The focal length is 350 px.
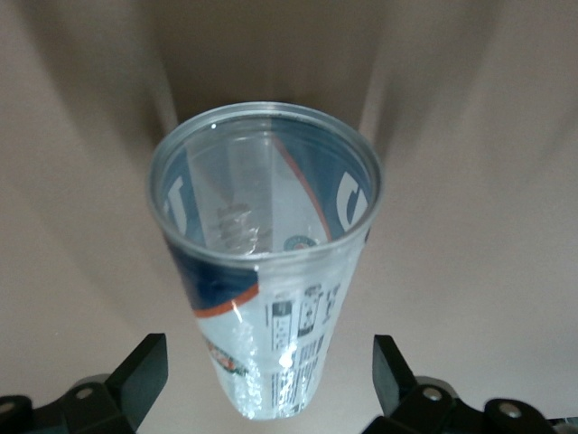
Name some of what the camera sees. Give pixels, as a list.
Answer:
- clear plastic ball can (267, 262)

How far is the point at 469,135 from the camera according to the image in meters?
0.152

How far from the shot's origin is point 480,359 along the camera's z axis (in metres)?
0.387

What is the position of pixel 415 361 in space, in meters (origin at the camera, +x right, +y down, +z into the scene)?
(0.134, 0.151, 0.376)

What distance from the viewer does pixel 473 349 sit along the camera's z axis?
362 mm

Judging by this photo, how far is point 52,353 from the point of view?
0.288m

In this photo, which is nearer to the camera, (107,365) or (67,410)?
(67,410)

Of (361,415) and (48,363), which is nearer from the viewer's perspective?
(48,363)

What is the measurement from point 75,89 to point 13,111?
2.6 cm

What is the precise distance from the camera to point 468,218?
0.196 meters

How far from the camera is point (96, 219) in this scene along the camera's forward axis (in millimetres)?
174

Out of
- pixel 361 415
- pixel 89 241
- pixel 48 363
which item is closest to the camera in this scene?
pixel 89 241

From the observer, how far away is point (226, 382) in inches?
7.36

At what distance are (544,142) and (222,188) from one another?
0.148 m

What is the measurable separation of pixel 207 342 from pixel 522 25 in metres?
0.172

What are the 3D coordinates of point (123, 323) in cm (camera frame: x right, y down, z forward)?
(-12.6, 7.6, 25.9)

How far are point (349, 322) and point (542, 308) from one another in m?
0.169

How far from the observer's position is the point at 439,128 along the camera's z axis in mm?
149
